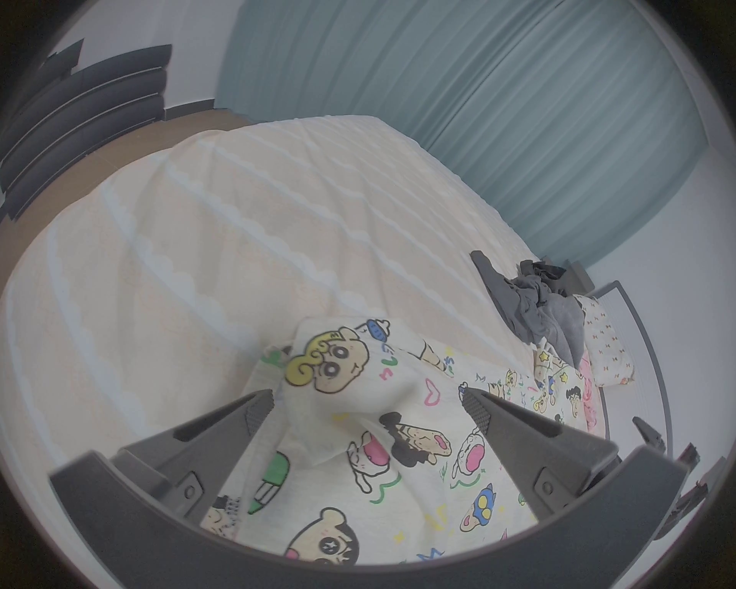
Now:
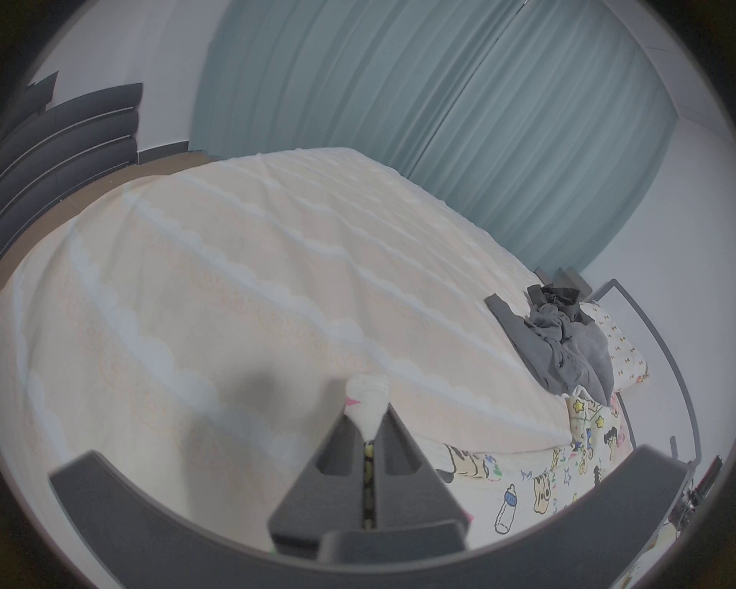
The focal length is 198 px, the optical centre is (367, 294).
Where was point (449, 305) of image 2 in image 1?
[435, 246]
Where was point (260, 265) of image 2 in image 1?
[311, 195]
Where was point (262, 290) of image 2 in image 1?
[313, 207]
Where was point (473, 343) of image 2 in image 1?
[450, 273]
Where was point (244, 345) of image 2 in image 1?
[304, 230]
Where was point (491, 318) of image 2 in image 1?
[472, 266]
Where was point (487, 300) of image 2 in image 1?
[471, 254]
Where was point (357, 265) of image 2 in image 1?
[372, 206]
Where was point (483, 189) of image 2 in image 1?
[500, 171]
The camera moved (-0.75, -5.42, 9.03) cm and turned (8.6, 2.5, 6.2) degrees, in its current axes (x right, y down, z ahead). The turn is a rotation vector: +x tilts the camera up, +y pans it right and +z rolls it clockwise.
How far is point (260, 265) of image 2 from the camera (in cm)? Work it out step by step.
In image 1: (311, 195)
Lens distortion: too large to triangulate
Estimated depth ~ 13.6 cm
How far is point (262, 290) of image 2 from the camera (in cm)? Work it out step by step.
In image 1: (313, 207)
Lens distortion: too large to triangulate
Estimated depth ~ 12.3 cm
